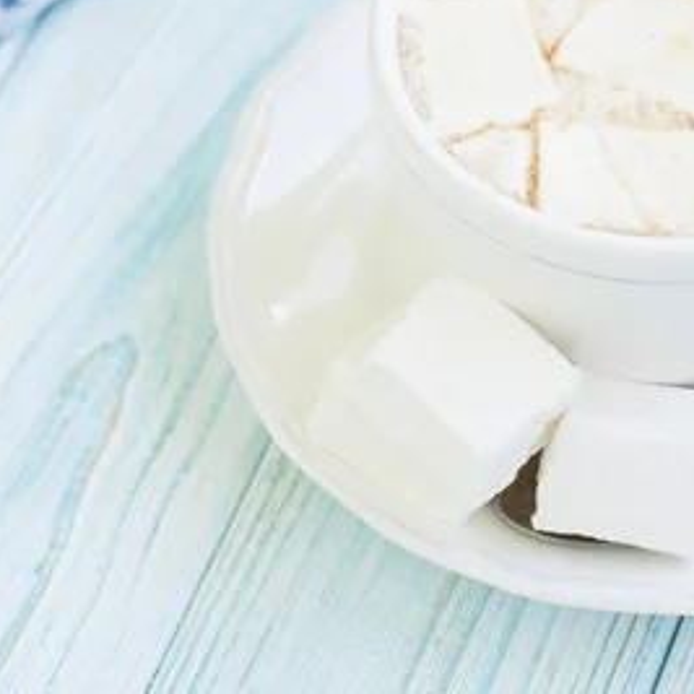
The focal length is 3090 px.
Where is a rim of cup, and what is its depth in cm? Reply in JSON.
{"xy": [622, 243], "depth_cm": 47.0}
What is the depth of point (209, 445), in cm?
53.5
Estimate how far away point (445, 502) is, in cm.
48.4
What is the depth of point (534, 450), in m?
0.487
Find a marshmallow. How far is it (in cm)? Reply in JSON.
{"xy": [443, 401], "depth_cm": 47.6}
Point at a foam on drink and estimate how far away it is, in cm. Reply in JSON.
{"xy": [664, 45], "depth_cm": 49.9}
